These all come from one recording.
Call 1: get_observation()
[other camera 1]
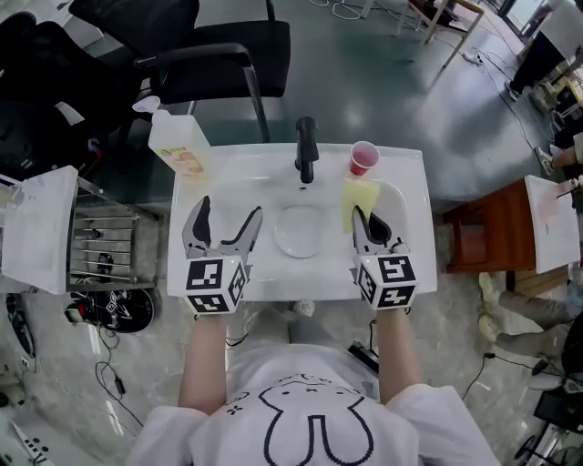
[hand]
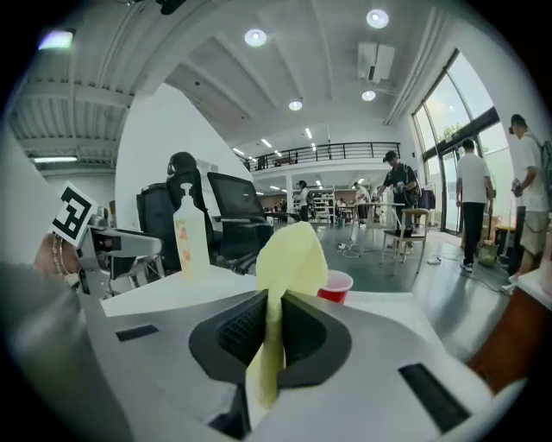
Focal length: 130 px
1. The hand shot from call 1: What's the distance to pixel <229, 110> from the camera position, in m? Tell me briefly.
Maybe 4.37 meters.
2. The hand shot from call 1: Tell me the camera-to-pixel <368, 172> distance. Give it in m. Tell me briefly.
Around 4.66 meters.
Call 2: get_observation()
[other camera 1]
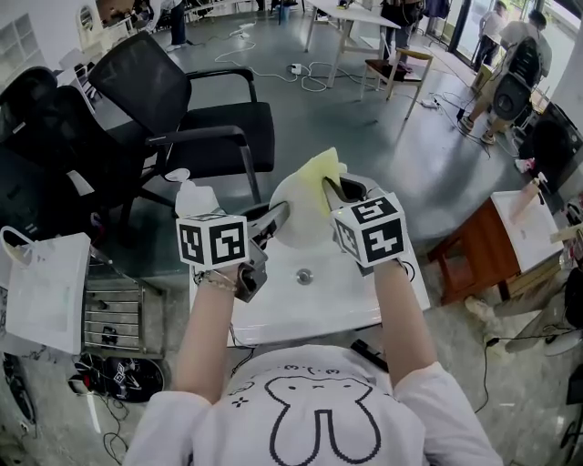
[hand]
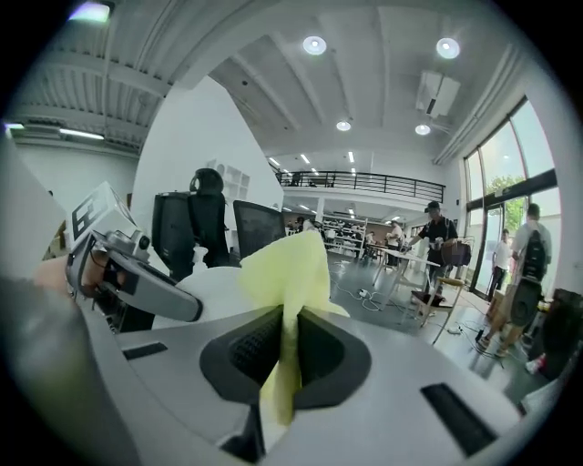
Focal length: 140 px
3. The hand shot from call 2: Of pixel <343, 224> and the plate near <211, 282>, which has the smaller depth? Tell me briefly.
Should be the plate near <211, 282>.
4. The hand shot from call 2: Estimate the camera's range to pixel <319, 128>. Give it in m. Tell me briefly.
It's 4.67 meters away.
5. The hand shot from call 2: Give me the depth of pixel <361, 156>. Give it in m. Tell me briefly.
Close to 4.71 meters.
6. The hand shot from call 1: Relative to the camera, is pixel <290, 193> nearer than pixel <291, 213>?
No.
